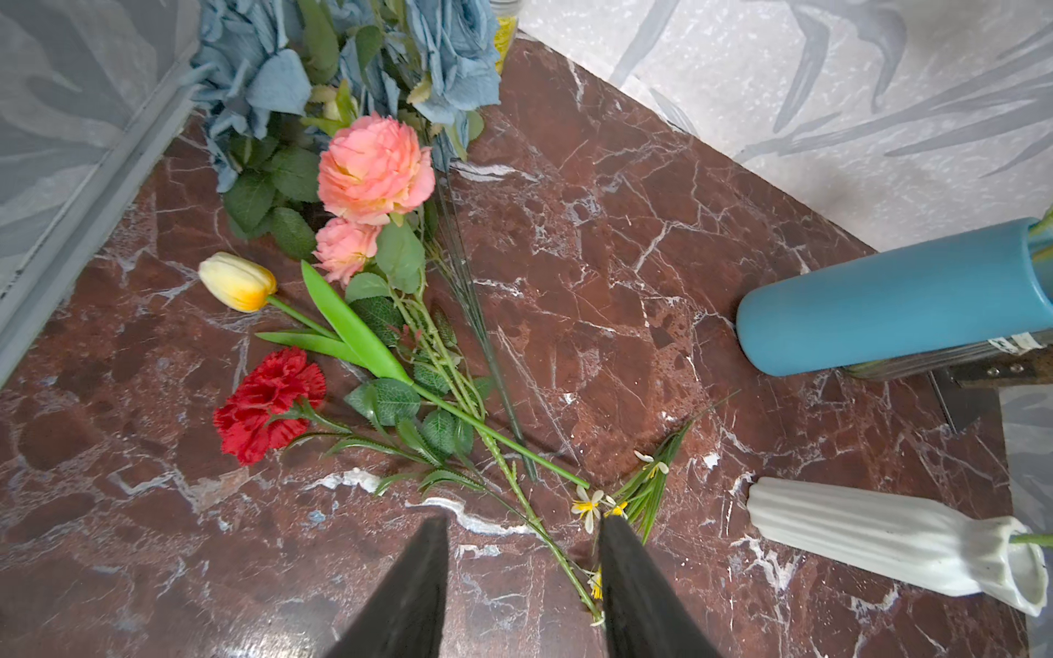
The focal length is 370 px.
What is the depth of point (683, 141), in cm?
47.7
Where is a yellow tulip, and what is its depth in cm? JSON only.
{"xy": [236, 281], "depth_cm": 25.6}
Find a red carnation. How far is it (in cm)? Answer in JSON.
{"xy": [268, 405], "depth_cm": 22.7}
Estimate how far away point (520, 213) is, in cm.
37.5
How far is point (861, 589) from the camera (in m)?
0.423
